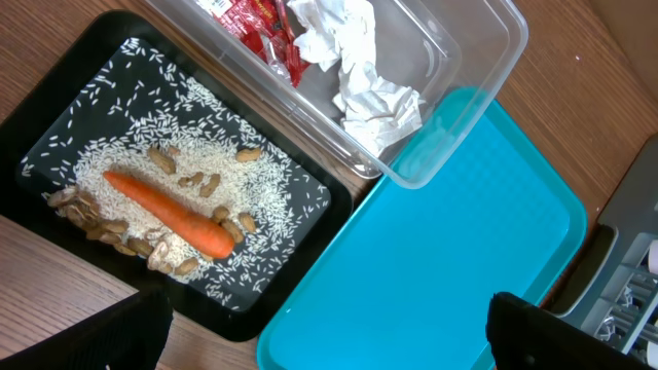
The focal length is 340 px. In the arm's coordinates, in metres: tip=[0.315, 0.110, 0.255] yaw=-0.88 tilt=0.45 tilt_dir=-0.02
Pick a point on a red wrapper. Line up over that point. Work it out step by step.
Red wrapper: at (257, 25)
Going straight down, the gripper lands at: (253, 189)
Gap right in the image ≈ 0.005 m
Gap up in the image ≈ 0.155 m
Image right, in the arm's axes = (cos(yaw), sin(yaw)) = (cos(-0.88), sin(-0.88)) = (0.637, -0.771)
Image up, in the arm's axes = (-sin(yaw), cos(yaw)) = (0.771, 0.637)
Move = gap right · image right + gap up · image up = 0.005 · (0.637, -0.771) + 0.155 · (0.771, 0.637) = (0.123, 0.095) m
New position = tip + move = (0.315, 0.110) + (0.123, 0.095) = (0.438, 0.205) m
Distance to move = √(0.123² + 0.095²) = 0.155 m
Lined up before moving (within 0.02 m)? 0.155 ≥ 0.02, so no
